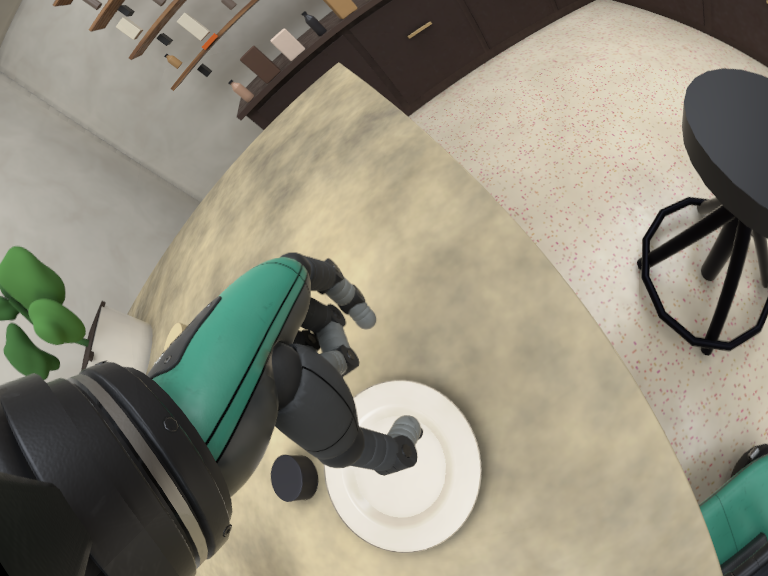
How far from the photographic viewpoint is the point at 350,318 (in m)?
0.363

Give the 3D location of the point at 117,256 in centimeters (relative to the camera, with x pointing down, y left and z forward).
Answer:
(-22.2, 188.0, 174.1)

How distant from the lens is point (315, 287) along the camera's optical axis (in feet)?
0.523

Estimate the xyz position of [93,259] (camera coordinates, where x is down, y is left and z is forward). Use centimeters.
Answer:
(-18.9, 193.0, 153.9)

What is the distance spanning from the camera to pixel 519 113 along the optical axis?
1472mm

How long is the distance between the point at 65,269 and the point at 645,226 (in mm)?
2968

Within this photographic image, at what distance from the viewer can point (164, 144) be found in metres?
2.357

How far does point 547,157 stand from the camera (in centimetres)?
128.2

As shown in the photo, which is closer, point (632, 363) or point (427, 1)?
point (632, 363)

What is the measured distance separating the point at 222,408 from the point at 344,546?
0.961 ft

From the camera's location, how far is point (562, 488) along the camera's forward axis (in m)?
0.181

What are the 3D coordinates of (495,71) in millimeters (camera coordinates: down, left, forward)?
(-1422, -733, 1715)

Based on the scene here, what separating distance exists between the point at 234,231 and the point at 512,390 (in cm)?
64.5

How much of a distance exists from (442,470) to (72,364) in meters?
1.928

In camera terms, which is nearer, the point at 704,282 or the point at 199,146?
the point at 704,282

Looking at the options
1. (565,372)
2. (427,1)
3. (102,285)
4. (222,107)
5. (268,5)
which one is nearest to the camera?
(565,372)

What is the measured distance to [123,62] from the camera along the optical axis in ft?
5.319

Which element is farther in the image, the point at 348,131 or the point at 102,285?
the point at 102,285

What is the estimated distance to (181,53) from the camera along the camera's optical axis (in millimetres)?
1826

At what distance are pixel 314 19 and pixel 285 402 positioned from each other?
6.473 feet

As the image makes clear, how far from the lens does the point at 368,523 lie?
239mm

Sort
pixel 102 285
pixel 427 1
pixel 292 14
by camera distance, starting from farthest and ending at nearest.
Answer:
pixel 292 14 > pixel 102 285 > pixel 427 1

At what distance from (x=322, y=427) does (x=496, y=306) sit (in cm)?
21.1
